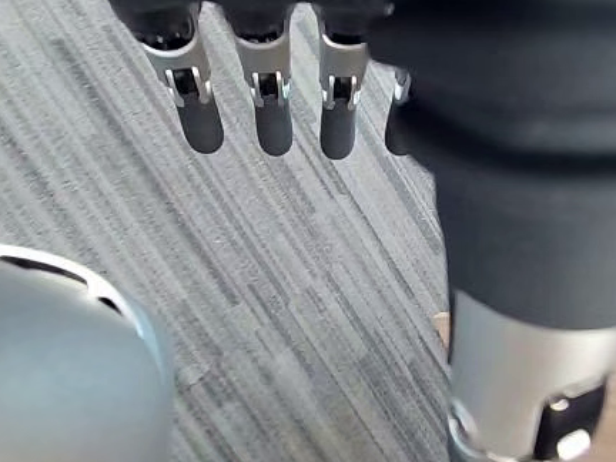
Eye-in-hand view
camera depth of point (284, 352) ... 65.8 centimetres
camera range to point (351, 62) ... 13.2 centimetres
point (268, 375) z-depth ... 63.9 centimetres
3D distance between point (284, 247) and point (585, 432) ... 63.1 centimetres
camera depth of point (30, 170) ... 53.8 centimetres
range to point (367, 234) ... 78.8 centimetres
depth of point (585, 432) ... 6.9 centimetres
